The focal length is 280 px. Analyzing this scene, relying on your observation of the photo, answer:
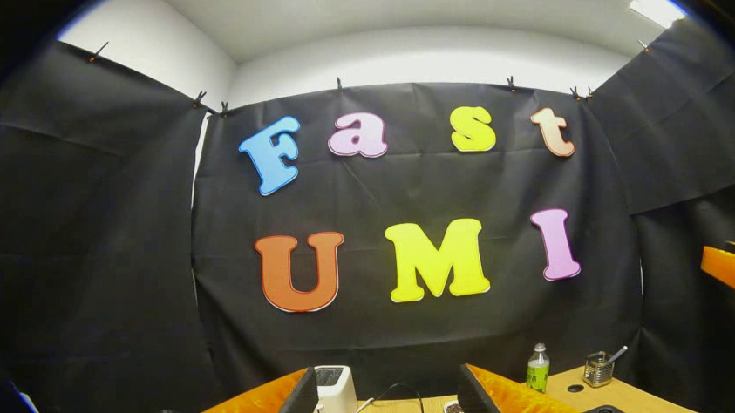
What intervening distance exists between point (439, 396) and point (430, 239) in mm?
641

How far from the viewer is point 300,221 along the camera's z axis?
0.992 metres

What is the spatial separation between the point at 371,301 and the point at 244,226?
571 millimetres

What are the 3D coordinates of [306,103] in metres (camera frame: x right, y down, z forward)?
(-0.280, -0.539, 1.173)

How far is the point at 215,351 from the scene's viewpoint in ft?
2.588

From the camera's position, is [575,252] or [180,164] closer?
[575,252]

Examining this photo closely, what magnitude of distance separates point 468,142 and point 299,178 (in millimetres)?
681

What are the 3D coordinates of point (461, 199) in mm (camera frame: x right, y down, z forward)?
(341, -34, 977)

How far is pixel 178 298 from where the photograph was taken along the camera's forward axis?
763 millimetres

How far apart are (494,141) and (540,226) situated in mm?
431

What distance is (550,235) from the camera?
2.842 feet

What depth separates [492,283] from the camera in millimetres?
856

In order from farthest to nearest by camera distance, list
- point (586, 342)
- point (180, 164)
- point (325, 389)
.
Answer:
point (180, 164) > point (586, 342) > point (325, 389)

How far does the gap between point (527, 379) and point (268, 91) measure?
216.7cm

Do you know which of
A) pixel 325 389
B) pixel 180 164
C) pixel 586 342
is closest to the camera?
pixel 325 389

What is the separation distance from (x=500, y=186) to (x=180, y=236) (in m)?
1.220

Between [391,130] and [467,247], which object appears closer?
[467,247]

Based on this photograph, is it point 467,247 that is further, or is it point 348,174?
point 348,174

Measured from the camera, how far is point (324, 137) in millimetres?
1099

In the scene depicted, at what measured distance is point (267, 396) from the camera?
0.094 metres

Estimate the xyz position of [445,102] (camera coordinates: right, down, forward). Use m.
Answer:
(0.331, -0.540, 1.134)

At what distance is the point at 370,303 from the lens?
34.44 inches

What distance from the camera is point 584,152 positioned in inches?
37.41
